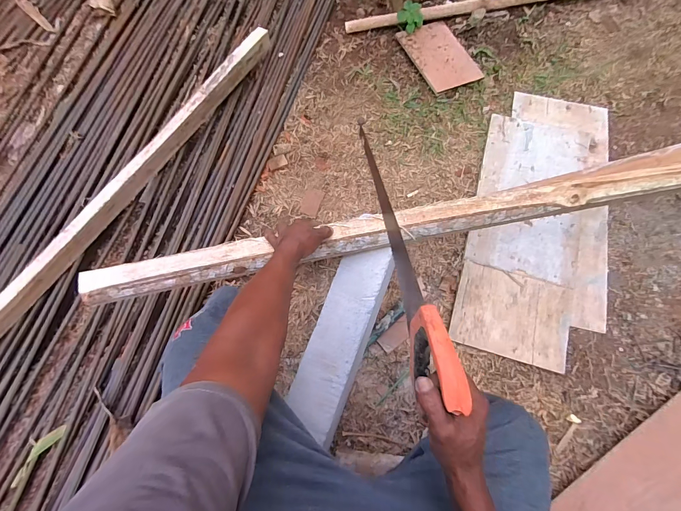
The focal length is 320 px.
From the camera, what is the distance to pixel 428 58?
1172 mm

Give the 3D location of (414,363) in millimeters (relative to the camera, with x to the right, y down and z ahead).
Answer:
(103, 151, 444)

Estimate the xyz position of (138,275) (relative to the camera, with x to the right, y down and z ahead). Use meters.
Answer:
(-0.382, 0.037, 0.601)

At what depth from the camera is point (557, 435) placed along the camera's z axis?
825 millimetres

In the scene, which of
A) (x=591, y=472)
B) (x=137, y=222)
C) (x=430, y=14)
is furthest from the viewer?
(x=430, y=14)

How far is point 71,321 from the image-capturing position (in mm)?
891

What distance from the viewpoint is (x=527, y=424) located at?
0.514 meters

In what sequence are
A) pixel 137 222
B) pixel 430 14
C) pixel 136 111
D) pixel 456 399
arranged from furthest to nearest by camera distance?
1. pixel 430 14
2. pixel 136 111
3. pixel 137 222
4. pixel 456 399

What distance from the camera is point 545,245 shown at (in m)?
0.936

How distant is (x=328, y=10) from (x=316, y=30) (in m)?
0.136

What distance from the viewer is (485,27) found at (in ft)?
4.057

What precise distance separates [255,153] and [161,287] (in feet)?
1.827

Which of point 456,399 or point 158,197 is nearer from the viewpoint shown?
point 456,399

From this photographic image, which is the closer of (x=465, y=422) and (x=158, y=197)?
(x=465, y=422)

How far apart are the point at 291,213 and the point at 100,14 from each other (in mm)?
1112

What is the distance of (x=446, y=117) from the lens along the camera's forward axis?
3.646ft

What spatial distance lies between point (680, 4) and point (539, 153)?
40.64 inches

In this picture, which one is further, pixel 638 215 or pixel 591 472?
pixel 638 215

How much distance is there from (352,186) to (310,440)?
2.470 ft

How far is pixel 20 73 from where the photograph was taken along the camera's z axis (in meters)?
1.148

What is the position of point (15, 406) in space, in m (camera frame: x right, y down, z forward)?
(-0.853, 0.396, 0.836)

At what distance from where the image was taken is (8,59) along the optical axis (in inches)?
45.78

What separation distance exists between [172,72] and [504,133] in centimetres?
116.7
